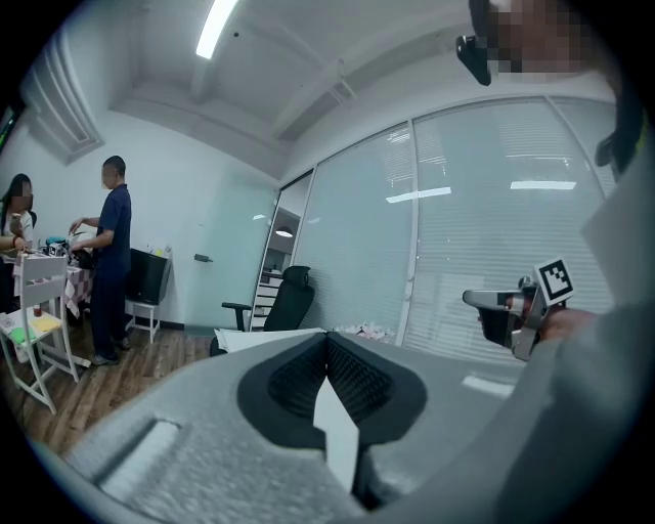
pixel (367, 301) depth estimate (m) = 0.88
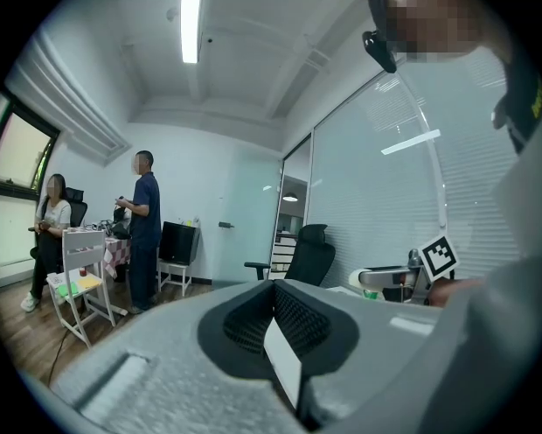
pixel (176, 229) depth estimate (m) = 1.46
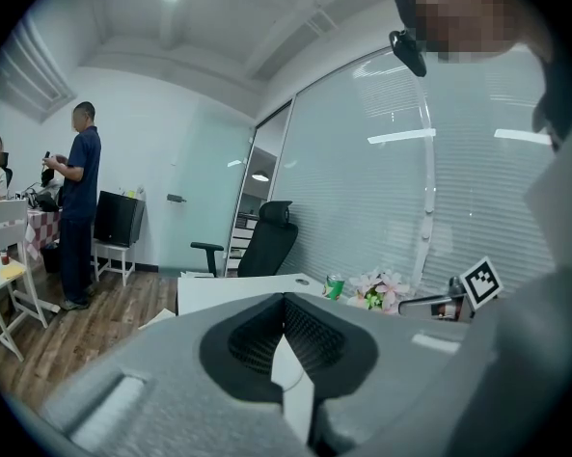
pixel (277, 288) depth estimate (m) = 0.56
